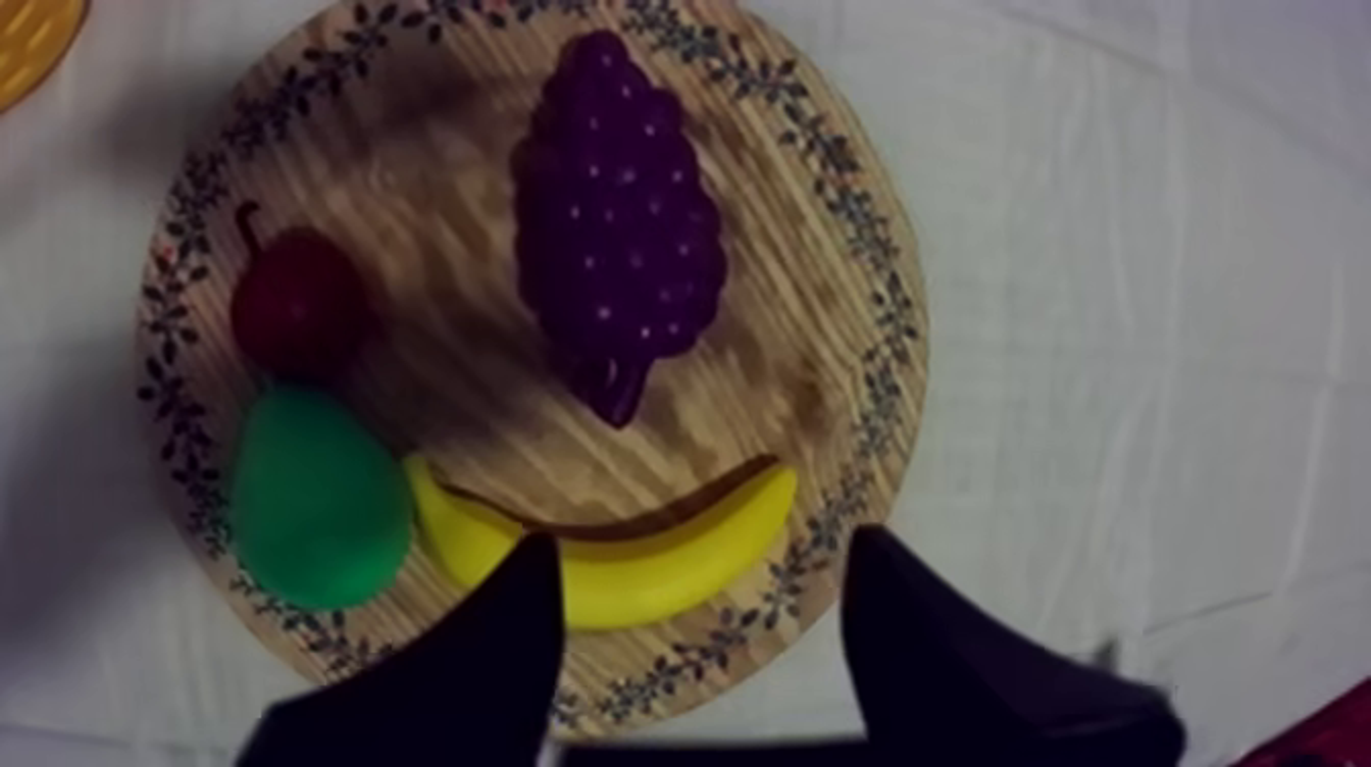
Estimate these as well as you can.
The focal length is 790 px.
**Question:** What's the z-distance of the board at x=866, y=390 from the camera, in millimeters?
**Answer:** Approx. 334 mm

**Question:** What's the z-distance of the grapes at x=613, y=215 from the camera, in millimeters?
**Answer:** Approx. 254 mm

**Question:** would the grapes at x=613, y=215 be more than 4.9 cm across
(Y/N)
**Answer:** Y

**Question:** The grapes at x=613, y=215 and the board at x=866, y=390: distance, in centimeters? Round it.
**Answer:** Approx. 14 cm

